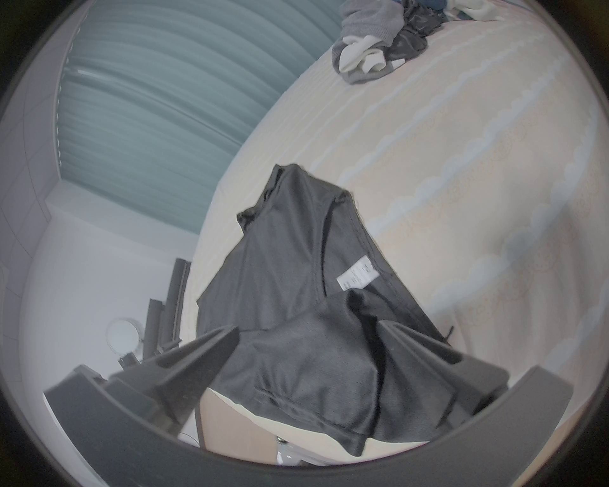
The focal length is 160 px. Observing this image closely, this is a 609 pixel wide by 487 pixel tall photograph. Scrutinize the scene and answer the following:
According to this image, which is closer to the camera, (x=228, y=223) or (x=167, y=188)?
(x=228, y=223)

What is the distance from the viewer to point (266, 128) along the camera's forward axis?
26.11 inches

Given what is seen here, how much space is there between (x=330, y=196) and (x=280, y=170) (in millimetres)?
169

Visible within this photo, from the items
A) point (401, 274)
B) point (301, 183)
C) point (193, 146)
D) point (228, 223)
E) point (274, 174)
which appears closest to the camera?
point (401, 274)

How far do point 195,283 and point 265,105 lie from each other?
1.428m

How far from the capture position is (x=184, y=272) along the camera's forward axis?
6.281 feet

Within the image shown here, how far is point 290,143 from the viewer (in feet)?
1.147

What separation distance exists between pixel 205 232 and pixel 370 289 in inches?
43.66

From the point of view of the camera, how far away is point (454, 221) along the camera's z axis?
9.1 centimetres

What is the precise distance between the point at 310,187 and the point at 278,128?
0.438 metres

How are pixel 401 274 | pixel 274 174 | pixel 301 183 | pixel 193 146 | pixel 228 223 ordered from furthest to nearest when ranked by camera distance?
pixel 193 146 > pixel 228 223 > pixel 274 174 > pixel 301 183 > pixel 401 274

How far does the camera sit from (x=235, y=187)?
25.41 inches

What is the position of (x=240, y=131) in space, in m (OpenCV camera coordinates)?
(-0.574, -1.016, 1.257)

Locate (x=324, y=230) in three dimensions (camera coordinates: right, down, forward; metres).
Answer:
(0.021, -0.013, 0.170)

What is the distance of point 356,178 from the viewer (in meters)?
0.171

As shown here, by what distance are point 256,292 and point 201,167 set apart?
1.809 m

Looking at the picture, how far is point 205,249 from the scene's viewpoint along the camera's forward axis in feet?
2.441

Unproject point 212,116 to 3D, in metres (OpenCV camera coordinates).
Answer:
(-0.792, -1.102, 1.089)

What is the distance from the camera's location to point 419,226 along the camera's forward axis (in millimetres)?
110

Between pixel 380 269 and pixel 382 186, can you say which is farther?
pixel 382 186

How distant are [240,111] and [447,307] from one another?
1678 mm

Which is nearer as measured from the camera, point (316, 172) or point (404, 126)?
point (404, 126)

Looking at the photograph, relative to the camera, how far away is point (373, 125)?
0.575 ft
